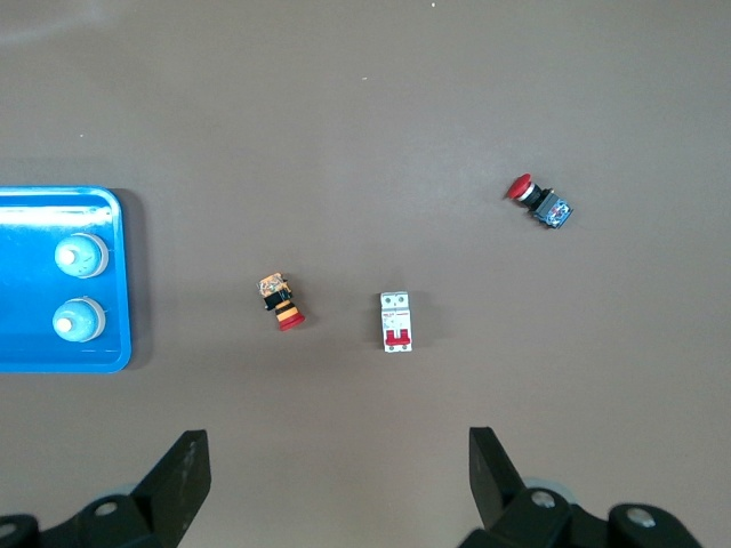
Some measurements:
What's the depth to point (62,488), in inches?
around 27in
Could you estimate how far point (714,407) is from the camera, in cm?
around 62cm
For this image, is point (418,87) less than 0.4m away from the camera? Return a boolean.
false
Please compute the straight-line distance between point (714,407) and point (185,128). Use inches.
around 33in
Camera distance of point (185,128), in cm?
around 61cm
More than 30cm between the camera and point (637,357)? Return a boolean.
true
